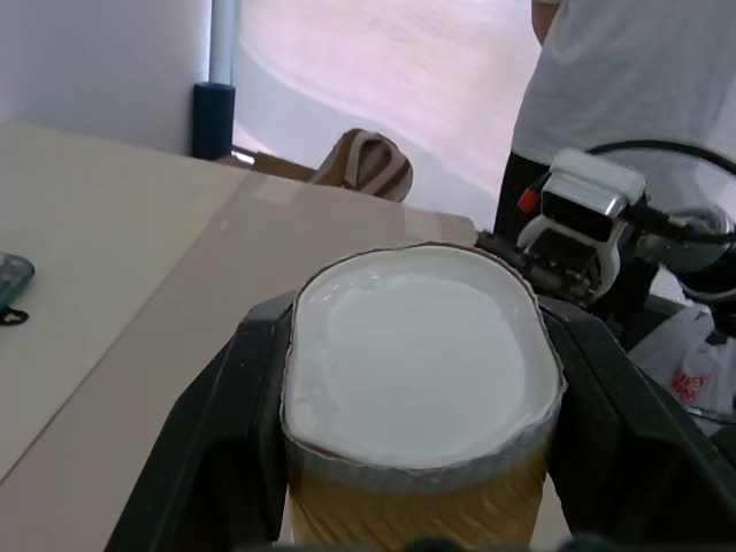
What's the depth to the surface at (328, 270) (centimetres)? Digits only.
8.9
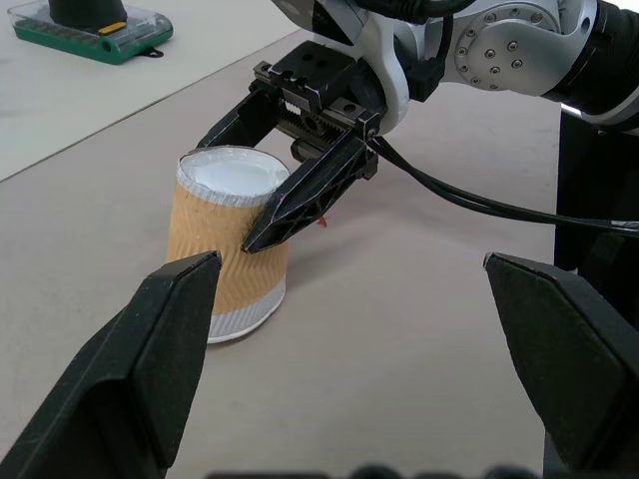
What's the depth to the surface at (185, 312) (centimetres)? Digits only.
7.6
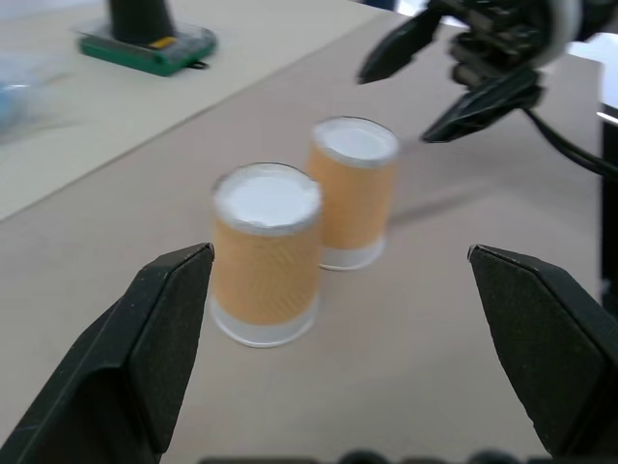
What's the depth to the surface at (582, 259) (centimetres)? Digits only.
28.7
